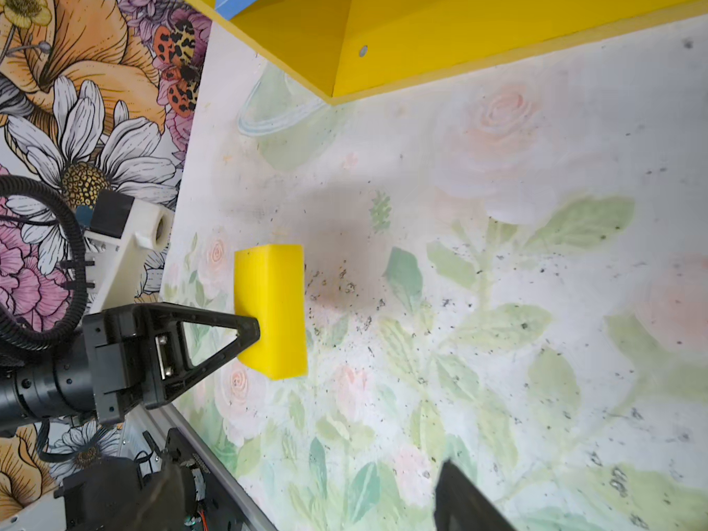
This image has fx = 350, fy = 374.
What advance is still needed to bring the fingertips level with the yellow sponge located at 271,265 in m? Leave out the unit.
Answer: 0.152
Is the yellow sponge located at 271,265 on the left or right of the gripper as seen in the photo?
Answer: left
